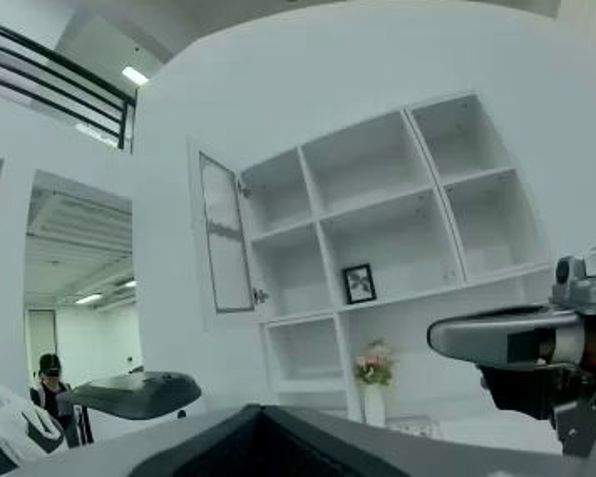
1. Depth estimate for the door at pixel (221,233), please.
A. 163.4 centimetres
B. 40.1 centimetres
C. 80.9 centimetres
C
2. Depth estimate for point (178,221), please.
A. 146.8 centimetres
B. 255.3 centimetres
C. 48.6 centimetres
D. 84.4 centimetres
A
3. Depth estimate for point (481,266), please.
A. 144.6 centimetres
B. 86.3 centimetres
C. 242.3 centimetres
B
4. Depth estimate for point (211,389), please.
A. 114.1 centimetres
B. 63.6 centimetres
A
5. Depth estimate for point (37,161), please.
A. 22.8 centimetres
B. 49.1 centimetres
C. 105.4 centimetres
C
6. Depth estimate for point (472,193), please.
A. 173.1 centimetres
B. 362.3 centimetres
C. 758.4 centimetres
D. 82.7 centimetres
D
